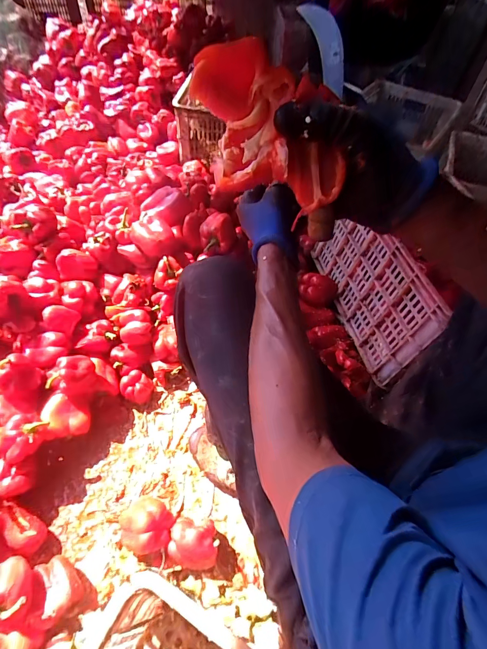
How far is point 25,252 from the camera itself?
0.862 m

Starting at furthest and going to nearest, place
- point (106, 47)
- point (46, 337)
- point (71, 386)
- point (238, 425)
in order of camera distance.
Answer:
1. point (106, 47)
2. point (46, 337)
3. point (71, 386)
4. point (238, 425)

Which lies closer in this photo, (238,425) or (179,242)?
(238,425)

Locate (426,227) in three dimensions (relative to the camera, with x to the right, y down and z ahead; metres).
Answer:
(0.166, -0.087, 0.320)

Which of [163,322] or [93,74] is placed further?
[93,74]

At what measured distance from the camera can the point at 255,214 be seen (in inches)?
18.47

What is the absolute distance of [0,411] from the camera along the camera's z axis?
2.305ft

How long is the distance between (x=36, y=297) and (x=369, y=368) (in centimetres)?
81.5

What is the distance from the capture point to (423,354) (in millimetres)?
691

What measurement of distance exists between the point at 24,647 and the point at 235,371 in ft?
1.864

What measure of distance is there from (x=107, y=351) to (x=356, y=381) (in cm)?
61.6

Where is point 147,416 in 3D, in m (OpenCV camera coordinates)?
(-0.221, 0.211, 0.815)

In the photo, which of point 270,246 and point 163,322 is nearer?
point 270,246

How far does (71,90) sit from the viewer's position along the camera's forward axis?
5.635ft

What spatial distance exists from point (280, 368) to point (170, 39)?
1823mm

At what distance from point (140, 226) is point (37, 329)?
13.03 inches

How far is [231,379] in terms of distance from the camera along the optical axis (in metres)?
0.392

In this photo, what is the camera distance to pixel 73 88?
1711 millimetres

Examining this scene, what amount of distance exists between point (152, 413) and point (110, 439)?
105 mm

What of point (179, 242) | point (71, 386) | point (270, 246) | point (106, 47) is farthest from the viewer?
point (106, 47)

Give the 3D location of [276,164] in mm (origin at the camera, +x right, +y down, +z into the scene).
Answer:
(25, -123, 270)

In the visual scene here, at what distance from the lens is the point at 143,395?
815 millimetres

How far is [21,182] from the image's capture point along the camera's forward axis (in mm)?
1083
